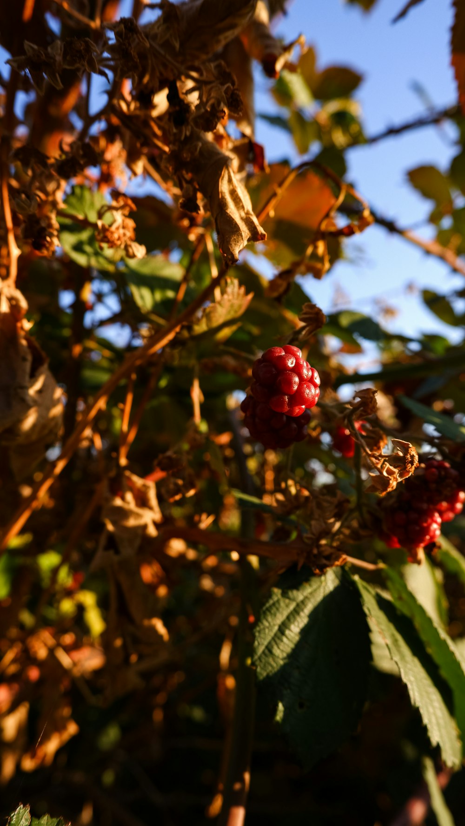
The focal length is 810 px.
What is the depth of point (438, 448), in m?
0.18
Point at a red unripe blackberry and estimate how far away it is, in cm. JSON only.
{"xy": [281, 397], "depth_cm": 14.2}
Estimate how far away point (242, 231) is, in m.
0.14
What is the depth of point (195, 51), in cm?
16.1
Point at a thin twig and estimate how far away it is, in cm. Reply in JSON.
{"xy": [411, 125], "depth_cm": 30.6}
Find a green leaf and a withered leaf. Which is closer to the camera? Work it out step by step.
Green leaf: pixel (314, 659), depth ≈ 16.5 cm
Withered leaf: pixel (225, 201), depth ≈ 14.2 cm
Depths: 14.2 < 16.5
Answer: withered leaf
